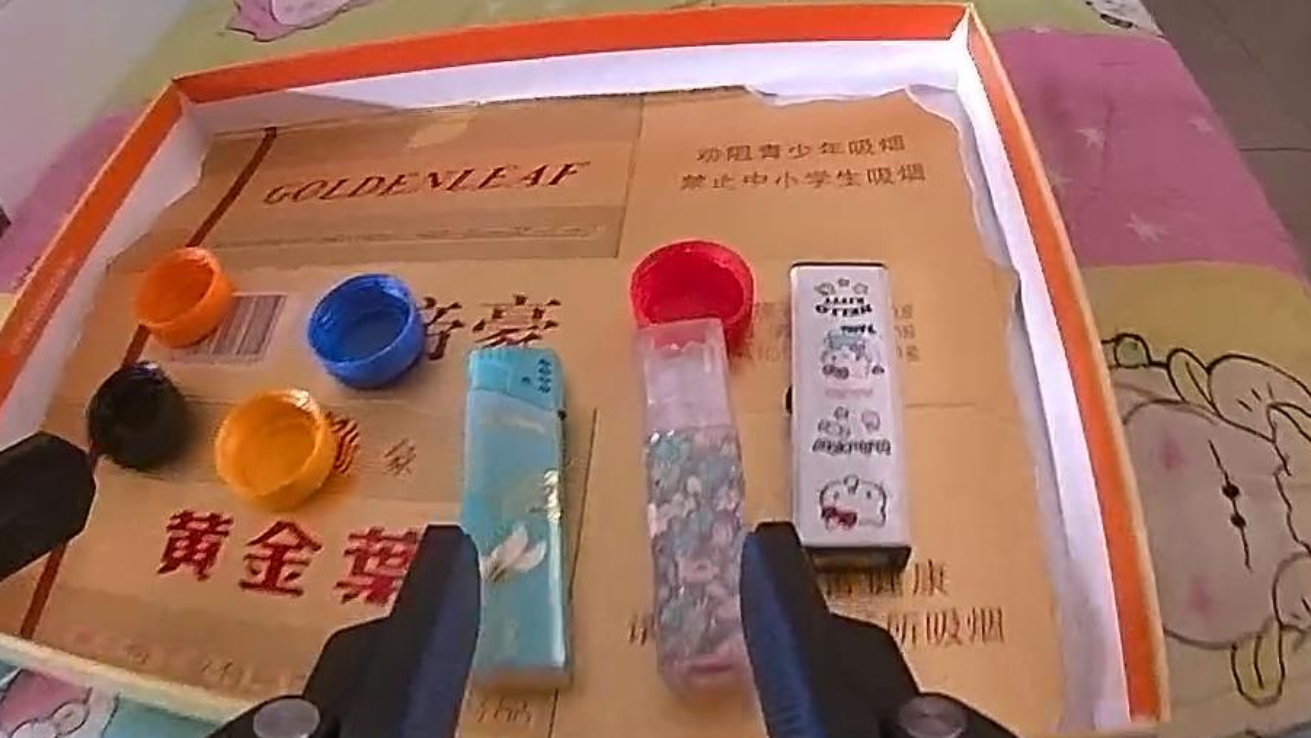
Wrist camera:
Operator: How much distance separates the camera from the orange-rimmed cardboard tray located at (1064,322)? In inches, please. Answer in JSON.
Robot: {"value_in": 7.3}
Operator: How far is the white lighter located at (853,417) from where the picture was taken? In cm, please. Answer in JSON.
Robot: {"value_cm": 18.9}
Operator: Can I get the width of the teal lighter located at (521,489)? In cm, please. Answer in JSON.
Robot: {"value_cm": 2.3}
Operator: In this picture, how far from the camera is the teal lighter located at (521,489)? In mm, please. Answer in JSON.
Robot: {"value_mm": 190}
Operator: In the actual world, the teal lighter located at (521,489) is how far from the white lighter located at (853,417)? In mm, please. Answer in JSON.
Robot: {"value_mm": 74}
